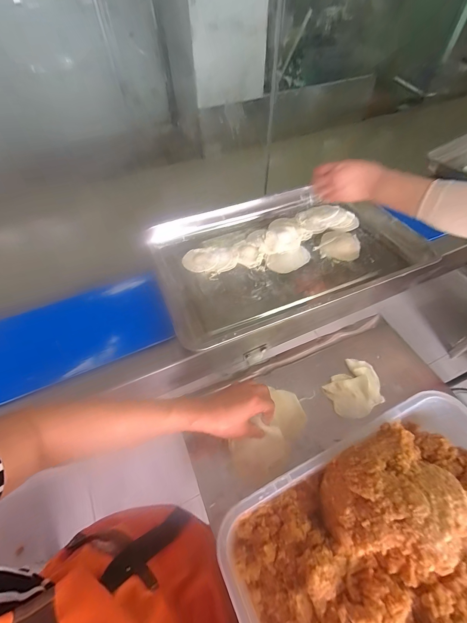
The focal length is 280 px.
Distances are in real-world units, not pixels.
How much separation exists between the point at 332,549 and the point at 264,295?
41.7 cm

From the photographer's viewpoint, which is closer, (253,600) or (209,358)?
(253,600)

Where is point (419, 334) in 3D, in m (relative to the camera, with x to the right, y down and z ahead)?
(0.969, 0.118, 1.470)

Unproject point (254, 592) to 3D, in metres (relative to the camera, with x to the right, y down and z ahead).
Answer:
(0.025, 0.325, 0.327)

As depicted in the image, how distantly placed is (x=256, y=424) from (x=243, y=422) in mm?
42

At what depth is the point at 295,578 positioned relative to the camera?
0.318m

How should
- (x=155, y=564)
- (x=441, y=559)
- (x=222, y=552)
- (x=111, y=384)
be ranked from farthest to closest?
(x=111, y=384)
(x=155, y=564)
(x=222, y=552)
(x=441, y=559)

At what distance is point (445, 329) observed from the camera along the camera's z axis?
139.8cm

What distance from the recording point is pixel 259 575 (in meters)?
0.335

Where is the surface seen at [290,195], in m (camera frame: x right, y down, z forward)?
(0.156, -0.320, 0.778)

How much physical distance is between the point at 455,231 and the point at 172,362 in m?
0.557

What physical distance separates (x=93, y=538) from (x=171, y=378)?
25.9 cm

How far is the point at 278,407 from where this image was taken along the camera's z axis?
517 mm

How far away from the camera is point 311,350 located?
636mm

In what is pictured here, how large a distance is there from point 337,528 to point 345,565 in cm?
3.5

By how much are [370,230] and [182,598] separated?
2.658ft

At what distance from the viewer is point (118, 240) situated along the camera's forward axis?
87.47 inches

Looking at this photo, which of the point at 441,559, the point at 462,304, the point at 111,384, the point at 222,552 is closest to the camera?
the point at 441,559

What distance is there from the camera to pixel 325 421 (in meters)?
0.513

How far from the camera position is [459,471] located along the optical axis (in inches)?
15.27

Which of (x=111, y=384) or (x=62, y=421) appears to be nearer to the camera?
(x=62, y=421)

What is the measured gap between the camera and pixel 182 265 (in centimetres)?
65.3
